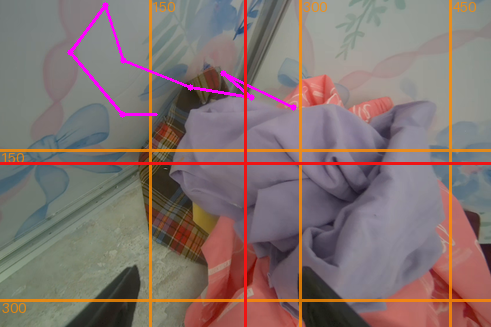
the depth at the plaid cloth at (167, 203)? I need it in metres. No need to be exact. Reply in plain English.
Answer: Looks like 0.27 meters.
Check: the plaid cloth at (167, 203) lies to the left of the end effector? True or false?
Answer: true
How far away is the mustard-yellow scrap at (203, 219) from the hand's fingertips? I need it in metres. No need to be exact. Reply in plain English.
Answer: About 0.17 meters straight-line.
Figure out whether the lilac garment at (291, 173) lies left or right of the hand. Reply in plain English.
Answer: It's right for the lilac garment at (291, 173).
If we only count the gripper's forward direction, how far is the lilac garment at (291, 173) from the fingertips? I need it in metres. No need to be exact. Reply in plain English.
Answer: 0.12 meters along the approach axis.
